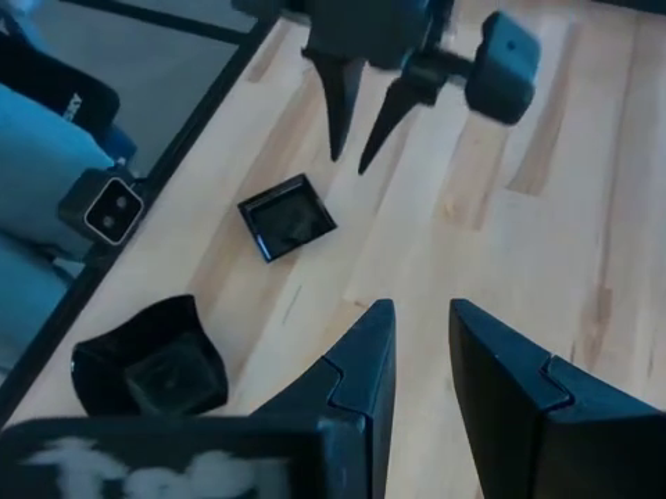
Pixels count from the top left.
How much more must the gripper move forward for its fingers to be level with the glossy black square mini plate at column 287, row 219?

The fingertips would come level with the glossy black square mini plate at column 287, row 219 after a forward move of 0.258 m.

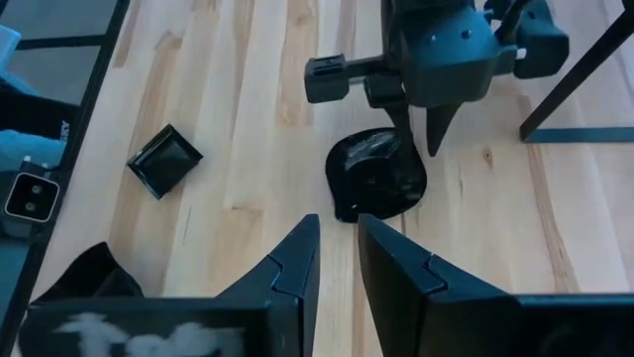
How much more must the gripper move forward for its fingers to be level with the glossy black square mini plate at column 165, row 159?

The fingertips would come level with the glossy black square mini plate at column 165, row 159 after a forward move of 0.229 m.

